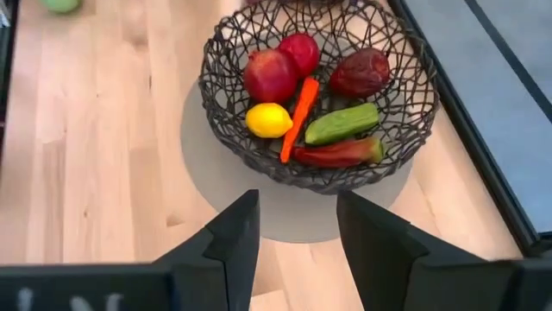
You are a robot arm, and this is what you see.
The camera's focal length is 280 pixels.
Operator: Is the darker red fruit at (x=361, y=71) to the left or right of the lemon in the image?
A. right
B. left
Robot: A
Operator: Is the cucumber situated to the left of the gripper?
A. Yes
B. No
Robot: B
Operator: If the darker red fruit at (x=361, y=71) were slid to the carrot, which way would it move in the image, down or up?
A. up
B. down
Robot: B
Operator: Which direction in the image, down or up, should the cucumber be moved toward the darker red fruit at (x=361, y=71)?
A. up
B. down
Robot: A
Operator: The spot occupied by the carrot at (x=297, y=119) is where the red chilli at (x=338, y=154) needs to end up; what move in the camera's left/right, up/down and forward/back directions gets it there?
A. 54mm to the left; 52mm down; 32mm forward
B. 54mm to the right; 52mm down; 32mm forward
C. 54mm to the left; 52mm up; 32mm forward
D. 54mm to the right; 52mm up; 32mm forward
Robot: C
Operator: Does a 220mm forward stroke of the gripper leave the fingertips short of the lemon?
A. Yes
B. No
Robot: A
